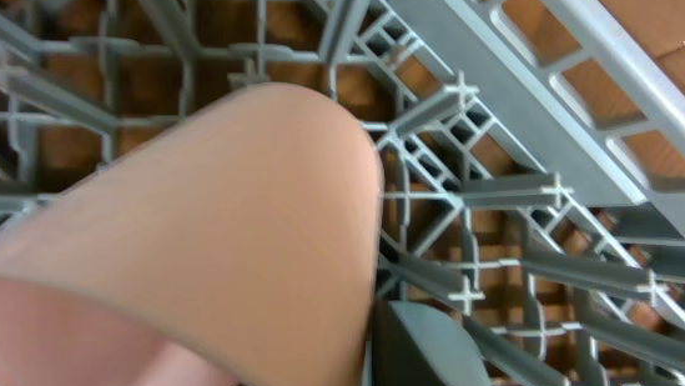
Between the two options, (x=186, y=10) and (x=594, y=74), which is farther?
(x=186, y=10)

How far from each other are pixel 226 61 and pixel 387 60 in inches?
3.40

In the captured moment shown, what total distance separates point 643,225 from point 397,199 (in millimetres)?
138

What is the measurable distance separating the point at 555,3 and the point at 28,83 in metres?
0.187

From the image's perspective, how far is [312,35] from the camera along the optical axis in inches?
8.92

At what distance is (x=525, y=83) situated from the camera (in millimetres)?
190

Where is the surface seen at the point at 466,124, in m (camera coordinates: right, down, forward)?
(0.070, -0.039, 0.227)

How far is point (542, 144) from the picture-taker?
217mm

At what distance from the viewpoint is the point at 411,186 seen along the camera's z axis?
0.225m

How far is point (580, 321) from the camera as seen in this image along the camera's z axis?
0.237 m

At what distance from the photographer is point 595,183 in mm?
208

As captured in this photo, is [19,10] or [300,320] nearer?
[300,320]

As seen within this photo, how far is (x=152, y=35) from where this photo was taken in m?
0.208

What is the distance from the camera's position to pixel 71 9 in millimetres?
207

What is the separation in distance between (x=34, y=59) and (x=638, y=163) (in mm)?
296

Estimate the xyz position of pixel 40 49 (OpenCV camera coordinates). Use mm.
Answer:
(-147, -70, 195)

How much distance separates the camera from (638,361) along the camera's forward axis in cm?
24.6

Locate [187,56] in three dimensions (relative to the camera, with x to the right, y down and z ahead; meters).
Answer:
(-0.078, -0.069, 0.202)

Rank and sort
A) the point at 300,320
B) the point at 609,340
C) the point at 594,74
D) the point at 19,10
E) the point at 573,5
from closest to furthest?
the point at 300,320
the point at 573,5
the point at 594,74
the point at 19,10
the point at 609,340

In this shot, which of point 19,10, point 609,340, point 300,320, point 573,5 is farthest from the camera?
point 609,340

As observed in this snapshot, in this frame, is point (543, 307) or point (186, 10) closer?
point (186, 10)

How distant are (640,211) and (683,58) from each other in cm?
11.7

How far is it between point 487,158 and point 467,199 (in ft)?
0.133
